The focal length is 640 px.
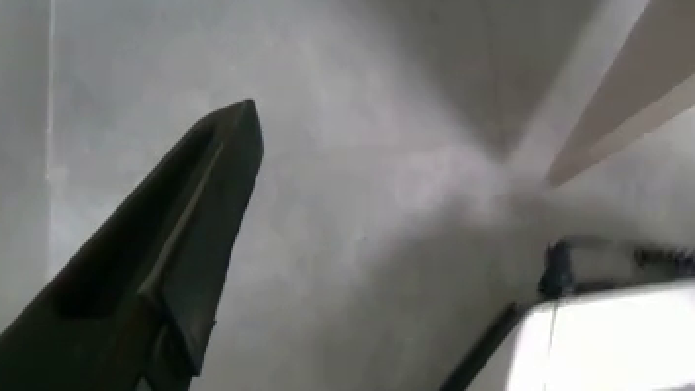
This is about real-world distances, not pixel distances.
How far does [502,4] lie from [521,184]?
0.806ft

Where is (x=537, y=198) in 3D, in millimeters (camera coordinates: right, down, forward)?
(246, 4, 796)

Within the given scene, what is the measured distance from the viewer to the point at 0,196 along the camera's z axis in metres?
0.752

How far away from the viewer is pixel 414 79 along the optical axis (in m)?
0.827

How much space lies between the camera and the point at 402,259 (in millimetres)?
801

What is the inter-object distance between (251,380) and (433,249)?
26.4 cm

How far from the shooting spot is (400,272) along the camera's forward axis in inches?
31.44

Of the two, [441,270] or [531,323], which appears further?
[441,270]

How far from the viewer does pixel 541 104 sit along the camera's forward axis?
2.665ft

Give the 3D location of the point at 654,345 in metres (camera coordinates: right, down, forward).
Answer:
(0.261, 0.128, 0.515)

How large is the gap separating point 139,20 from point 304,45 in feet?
0.689

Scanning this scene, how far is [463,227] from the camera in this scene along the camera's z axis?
2.621 feet

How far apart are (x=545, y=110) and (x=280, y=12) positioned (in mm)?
370

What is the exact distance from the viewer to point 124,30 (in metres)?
0.855

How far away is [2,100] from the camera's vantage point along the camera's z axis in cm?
75.1

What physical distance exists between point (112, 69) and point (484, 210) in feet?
1.643

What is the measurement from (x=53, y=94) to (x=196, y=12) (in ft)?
0.652

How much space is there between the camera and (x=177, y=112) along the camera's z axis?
0.843m

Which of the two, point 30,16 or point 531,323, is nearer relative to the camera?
point 531,323

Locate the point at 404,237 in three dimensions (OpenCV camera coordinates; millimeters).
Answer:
(76, 51, 804)

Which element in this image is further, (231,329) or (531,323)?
(231,329)
